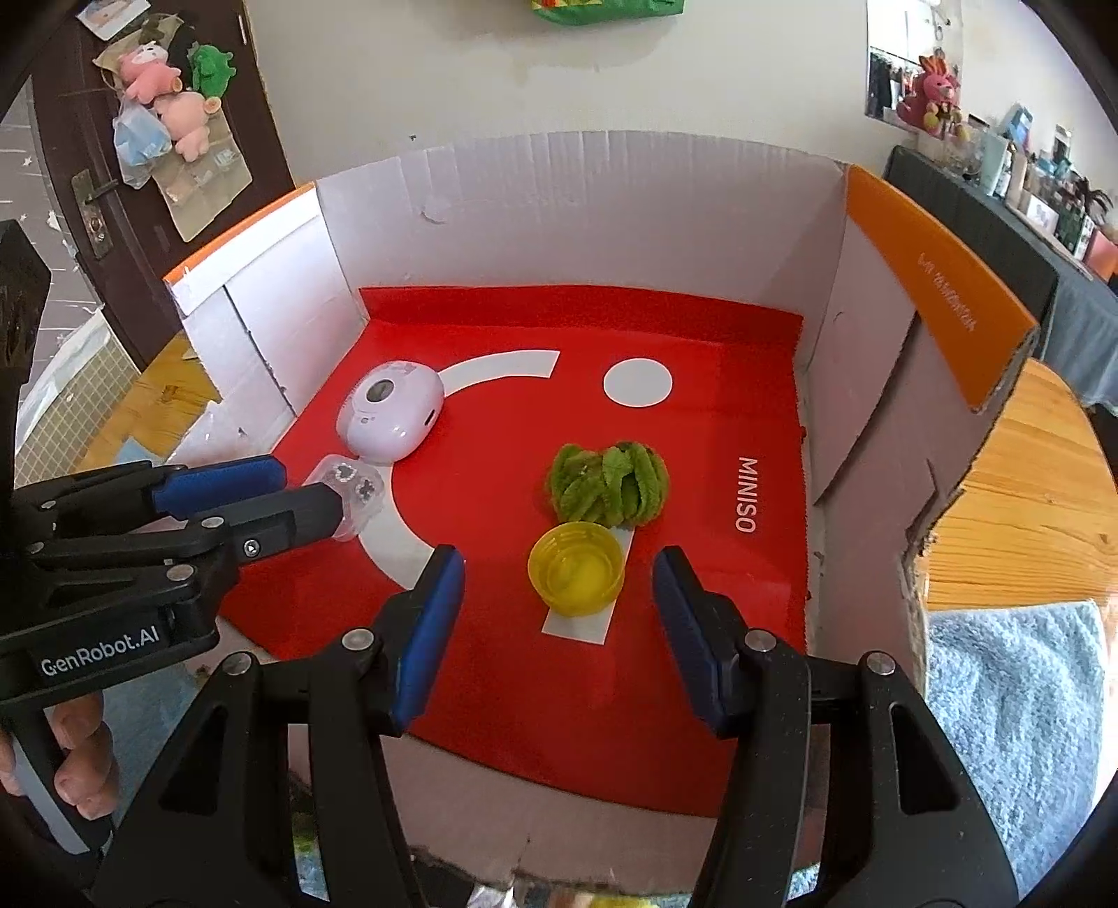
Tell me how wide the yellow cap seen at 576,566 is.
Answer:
0.030 metres
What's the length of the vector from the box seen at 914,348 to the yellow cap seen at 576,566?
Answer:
0.122 metres
